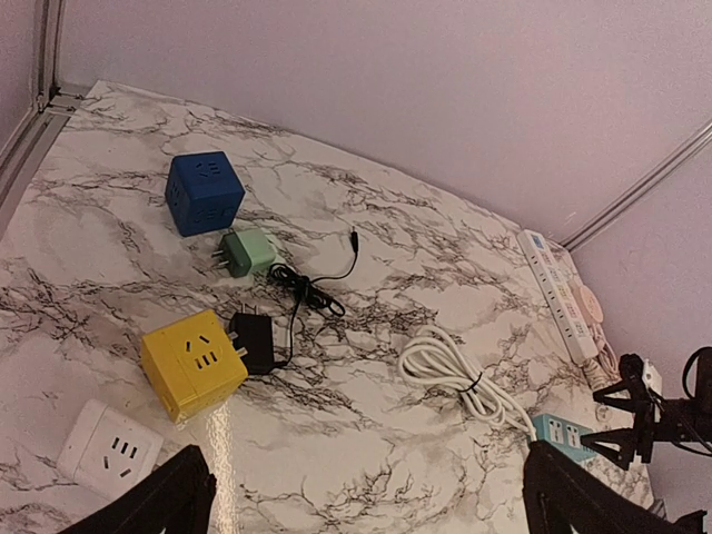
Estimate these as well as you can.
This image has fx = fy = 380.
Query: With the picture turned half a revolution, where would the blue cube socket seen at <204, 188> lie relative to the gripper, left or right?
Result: right
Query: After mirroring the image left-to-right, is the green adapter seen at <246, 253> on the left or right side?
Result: right
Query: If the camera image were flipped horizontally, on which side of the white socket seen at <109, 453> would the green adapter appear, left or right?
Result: left
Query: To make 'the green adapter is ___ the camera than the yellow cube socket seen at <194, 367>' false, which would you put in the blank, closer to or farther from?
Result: closer to
